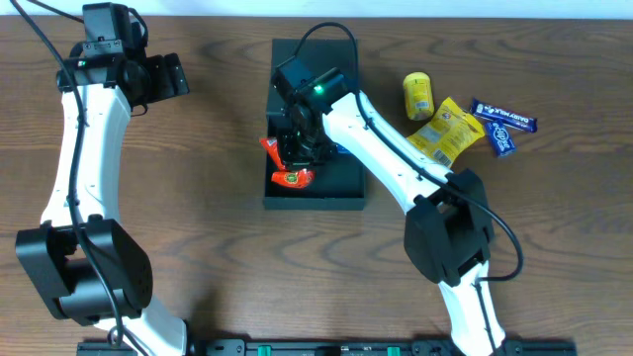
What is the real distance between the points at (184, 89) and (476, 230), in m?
0.502
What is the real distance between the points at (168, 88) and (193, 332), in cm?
39.4
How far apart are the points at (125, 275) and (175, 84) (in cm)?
38.6
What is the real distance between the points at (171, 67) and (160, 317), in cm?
39.3
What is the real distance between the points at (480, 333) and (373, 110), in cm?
34.5
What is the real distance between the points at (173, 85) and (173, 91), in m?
0.010
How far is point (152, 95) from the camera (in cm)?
72.0
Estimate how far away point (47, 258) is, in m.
0.425
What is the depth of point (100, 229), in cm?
42.6
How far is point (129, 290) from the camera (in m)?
0.459
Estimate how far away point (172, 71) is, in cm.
73.5
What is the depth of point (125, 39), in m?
0.610
